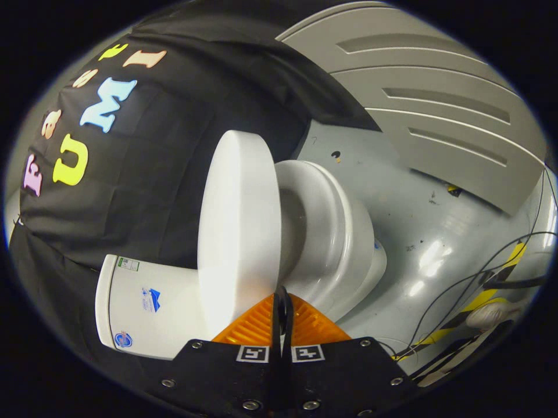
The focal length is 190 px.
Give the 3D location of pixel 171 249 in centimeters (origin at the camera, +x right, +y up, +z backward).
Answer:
(-67.0, -28.4, -102.8)

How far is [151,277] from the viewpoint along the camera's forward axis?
40.3 centimetres

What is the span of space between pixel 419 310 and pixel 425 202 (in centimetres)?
35.4

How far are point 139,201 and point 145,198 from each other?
0.141ft

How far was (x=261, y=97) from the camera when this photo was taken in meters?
0.958

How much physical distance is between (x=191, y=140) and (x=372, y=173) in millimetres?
883

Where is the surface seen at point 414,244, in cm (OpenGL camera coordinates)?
(37.6, -11.0, -42.3)

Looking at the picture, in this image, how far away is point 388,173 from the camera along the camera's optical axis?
21.98 inches

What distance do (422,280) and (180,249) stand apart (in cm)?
122.2

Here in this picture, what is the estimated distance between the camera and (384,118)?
30.9 centimetres

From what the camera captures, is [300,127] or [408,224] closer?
[408,224]

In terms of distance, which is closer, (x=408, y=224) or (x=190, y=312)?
(x=190, y=312)

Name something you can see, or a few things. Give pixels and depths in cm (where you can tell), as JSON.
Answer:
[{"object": "white toilet lid", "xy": [238, 232]}, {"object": "grey ribbed panel", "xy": [430, 110]}, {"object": "seat", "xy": [337, 232]}, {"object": "glossy grey-blue floor", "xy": [430, 232], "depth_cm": 40.0}, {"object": "yellow-and-black striped tape", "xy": [488, 299]}, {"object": "tank", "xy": [145, 308], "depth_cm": 30.4}]

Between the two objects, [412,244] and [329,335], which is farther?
[412,244]

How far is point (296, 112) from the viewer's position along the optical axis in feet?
3.553

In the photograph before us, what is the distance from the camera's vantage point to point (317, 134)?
0.923m

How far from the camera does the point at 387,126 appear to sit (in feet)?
1.097

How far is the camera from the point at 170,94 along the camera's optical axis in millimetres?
717
